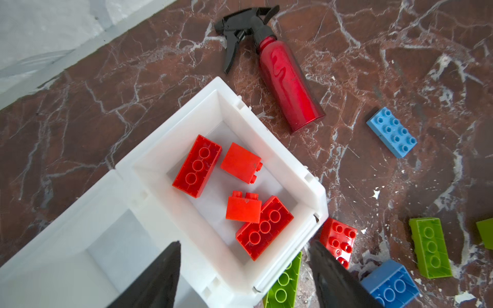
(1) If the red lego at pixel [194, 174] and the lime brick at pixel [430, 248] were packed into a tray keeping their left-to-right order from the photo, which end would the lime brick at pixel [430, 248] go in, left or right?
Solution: right
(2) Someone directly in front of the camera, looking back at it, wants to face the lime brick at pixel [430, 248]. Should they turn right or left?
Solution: left
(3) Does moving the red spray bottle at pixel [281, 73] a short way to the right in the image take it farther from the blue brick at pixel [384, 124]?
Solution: no
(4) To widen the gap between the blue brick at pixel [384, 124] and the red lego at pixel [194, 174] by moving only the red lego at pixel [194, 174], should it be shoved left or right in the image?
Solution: left
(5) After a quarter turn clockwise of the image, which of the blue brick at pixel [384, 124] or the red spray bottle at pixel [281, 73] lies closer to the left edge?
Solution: the blue brick
